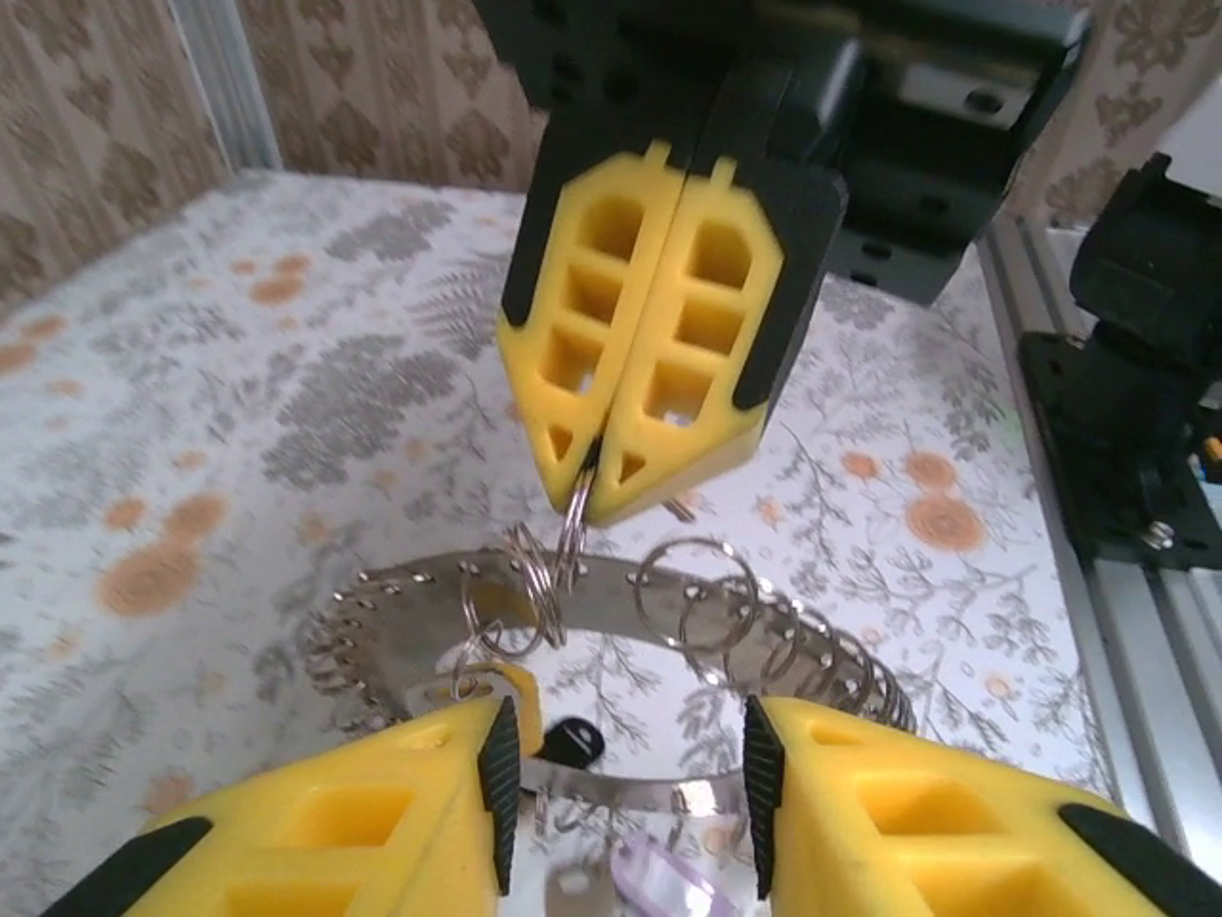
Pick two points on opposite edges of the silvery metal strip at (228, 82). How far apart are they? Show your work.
True span ≈ 5.6 cm
Endpoints: (203, 92), (257, 72)
Apparent span = √((257 − 203)² + (92 − 72)²) = 58 px
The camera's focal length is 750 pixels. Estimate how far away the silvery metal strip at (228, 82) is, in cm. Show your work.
Distance = focal length × true span ÷ apparent span = 750 × 5.6 ÷ 58 = 72.4 cm
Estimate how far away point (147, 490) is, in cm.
40.6
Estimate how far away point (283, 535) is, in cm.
38.1
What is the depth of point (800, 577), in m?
0.360
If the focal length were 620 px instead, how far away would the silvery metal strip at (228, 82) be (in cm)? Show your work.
Distance = focal length × true span ÷ apparent span = 620 × 5.6 ÷ 58 = 59.9 cm
